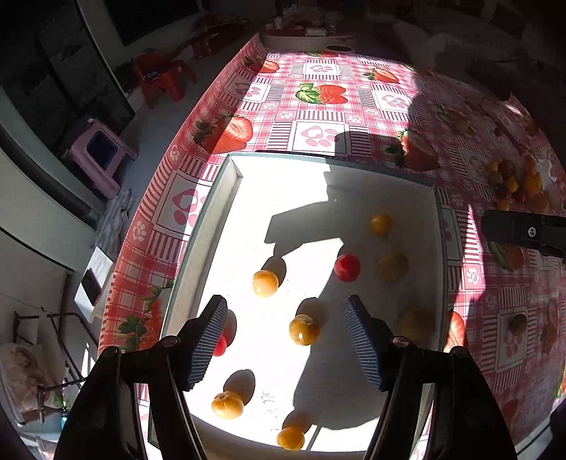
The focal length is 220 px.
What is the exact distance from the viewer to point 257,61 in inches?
13.46

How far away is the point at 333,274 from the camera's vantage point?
0.174 m

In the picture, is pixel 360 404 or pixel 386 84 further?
pixel 386 84

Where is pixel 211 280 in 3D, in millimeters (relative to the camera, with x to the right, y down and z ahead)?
(-64, 35, 182)

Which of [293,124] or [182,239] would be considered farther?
[293,124]

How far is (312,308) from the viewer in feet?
0.540

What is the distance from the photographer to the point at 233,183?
0.221m

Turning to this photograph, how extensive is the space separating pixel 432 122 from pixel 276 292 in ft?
1.127

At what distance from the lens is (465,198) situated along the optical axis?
194 millimetres

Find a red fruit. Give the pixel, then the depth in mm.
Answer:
(347, 267), 159 mm

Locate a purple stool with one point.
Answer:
(99, 155)

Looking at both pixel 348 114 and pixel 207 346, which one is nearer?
pixel 207 346

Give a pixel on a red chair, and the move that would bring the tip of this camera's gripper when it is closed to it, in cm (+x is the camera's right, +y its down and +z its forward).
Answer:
[163, 76], offset (-94.8, -131.7, 100.2)

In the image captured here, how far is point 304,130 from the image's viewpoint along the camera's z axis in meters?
0.252

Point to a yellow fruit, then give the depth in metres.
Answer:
(304, 330), 0.141 metres

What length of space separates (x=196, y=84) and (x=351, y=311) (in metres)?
2.158

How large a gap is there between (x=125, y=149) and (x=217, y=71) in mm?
1224

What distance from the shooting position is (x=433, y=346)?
0.398ft

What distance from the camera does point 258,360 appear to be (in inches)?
5.95

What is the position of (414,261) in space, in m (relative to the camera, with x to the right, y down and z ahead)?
(0.116, 0.018, 0.171)

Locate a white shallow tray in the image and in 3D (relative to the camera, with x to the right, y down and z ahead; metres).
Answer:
(226, 197), at (-0.059, -0.043, 0.211)

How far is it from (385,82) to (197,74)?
2.136 m
